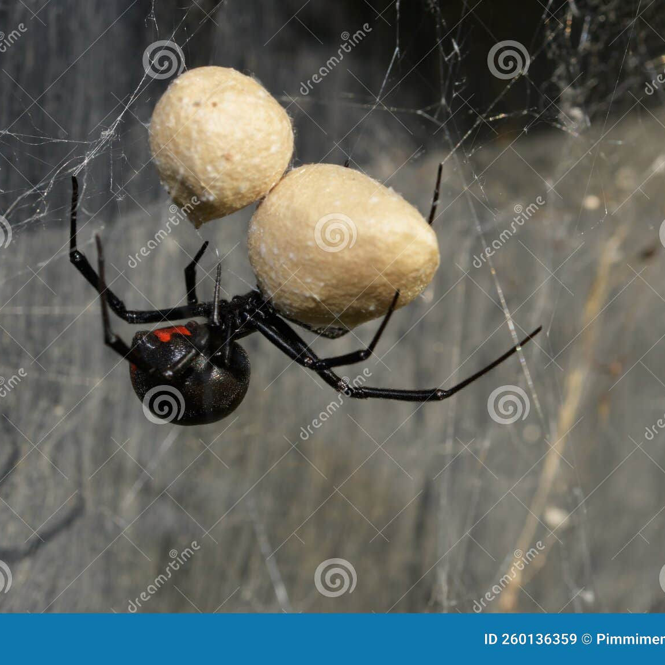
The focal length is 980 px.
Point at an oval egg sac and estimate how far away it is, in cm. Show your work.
Location: (339, 246)
Opposite edges: (249, 234), (437, 261)
Apparent size = √((437 - 249)² + (261 - 234)²) = 190 px
Actual size ≈ 1.4 cm
Depth = focal length × actual size / apparent size = 980 × 1.4 / 190 = 7.2 cm
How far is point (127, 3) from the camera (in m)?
0.109
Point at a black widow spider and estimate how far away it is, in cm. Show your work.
Location: (212, 346)
Opposite edges: (106, 327), (492, 368)
Apparent size = √((492 - 106)² + (368 - 327)²) = 388 px
Actual size ≈ 3.6 cm
Depth = focal length × actual size / apparent size = 980 × 3.6 / 388 = 9.1 cm
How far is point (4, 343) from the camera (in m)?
0.109
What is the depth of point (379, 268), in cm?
7.1
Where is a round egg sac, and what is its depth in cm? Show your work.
Location: (219, 141)
Opposite edges: (217, 218), (220, 67)
Apparent size = √((220 - 217)² + (218 - 67)²) = 151 px
Actual size ≈ 1.1 cm
Depth = focal length × actual size / apparent size = 980 × 1.1 / 151 = 7.1 cm
